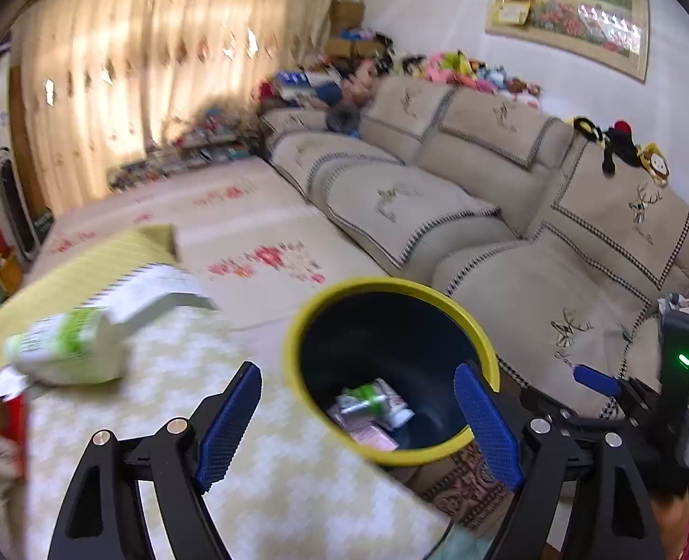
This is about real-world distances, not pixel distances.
measured distance the spot at column 399, row 125 to the spot at column 518, row 212: 923 millimeters
measured distance the spot at column 278, row 380 to the yellow-white patterned cloth at column 272, row 491: 91 millimeters
measured distance the spot at column 391, row 252 to the spot at column 359, row 164: 560 millimeters
measured distance the spot at column 194, row 138 to the spot at column 505, row 221: 2257 millimeters
the yellow-white patterned cloth at column 272, row 491 camera range: 138 millimeters
the spot at column 399, row 125 camera range: 1575 millimeters
nearer item, the spot at column 505, row 221 vs the spot at column 359, row 164: the spot at column 505, row 221
sensor-to-spot at column 194, row 138 distance: 1915 millimeters
